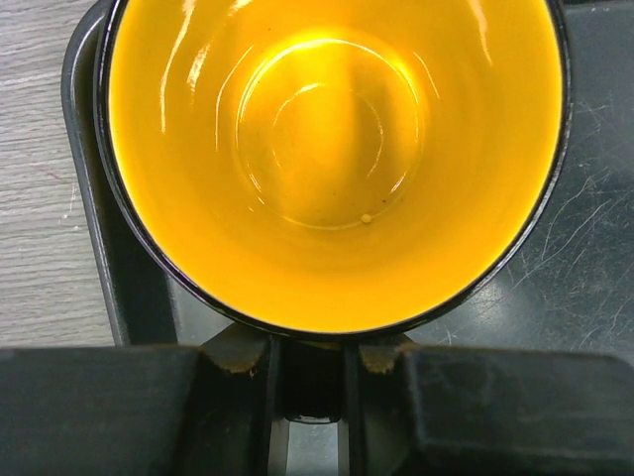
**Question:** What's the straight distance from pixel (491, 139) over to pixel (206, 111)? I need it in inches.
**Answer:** 3.0

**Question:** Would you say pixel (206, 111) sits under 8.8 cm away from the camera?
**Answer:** no

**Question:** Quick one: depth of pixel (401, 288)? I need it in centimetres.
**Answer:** 9.0

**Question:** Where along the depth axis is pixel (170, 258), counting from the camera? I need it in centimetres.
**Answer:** 8.3

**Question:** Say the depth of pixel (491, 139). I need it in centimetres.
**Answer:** 9.2

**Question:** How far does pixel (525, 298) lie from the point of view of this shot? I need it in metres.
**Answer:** 0.167

